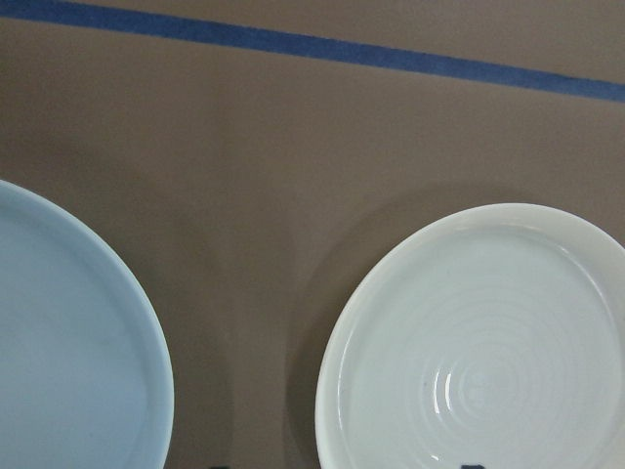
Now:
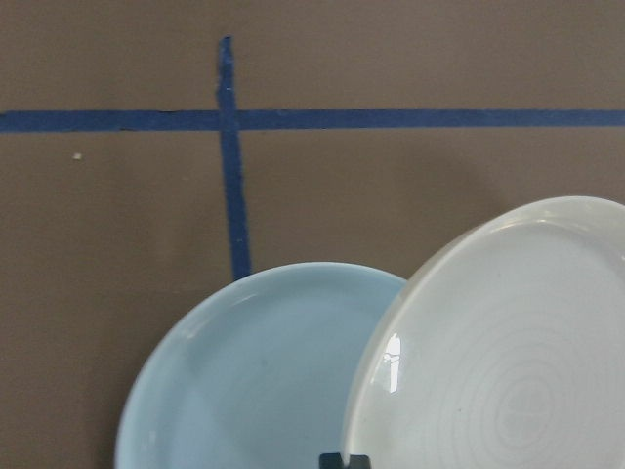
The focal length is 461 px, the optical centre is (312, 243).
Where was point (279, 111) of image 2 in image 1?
out of view
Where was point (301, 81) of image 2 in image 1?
out of view
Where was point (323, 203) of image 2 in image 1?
out of view
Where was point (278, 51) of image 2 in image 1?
out of view
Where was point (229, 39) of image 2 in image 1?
out of view
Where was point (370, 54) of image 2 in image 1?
out of view
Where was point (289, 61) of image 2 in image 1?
out of view
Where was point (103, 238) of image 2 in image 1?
out of view
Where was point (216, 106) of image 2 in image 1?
out of view
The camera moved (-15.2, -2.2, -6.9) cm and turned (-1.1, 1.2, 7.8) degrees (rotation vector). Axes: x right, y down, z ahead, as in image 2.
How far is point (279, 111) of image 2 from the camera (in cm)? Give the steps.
Match in image 1: out of view, so can't triangulate
Depth by eye ≈ 22.2 cm
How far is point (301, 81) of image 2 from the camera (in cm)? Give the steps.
Match in image 1: out of view, so can't triangulate
Depth by eye ≈ 22.3 cm
